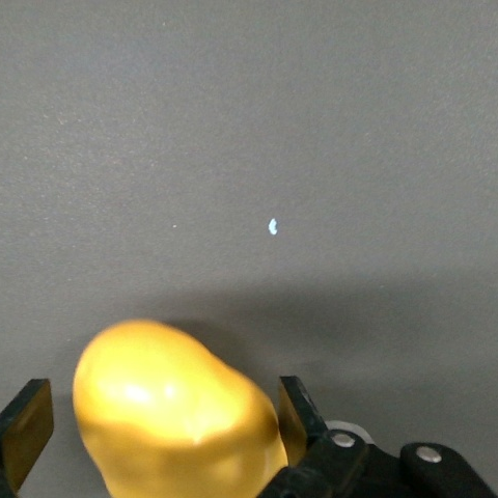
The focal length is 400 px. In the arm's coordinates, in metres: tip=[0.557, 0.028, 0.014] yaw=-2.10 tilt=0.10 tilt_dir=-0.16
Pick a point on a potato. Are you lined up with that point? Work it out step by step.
Potato: pixel (173, 410)
Going straight down, the gripper lands at: (166, 405)
Offset right in the picture: about 0.006 m
Offset up in the picture: about 0.010 m
Picture right, in the arm's axes = (cos(yaw), sin(yaw)) = (cos(-2.10), sin(-2.10)) = (-0.505, -0.863)
Picture up, in the arm's axes = (-sin(yaw), cos(yaw)) = (0.863, -0.505)
Move = offset right * picture right + offset up * picture up = 0.006 * (-0.505, -0.863) + 0.010 * (0.863, -0.505) = (0.006, -0.010) m
Goal = tip + move = (0.557, 0.028) + (0.006, -0.010) = (0.563, 0.018) m
Distance to move = sqrt(0.006^2 + (-0.010)^2) = 0.012 m
Lined up (within 0.02 m)? 0.012 < 0.02, so yes
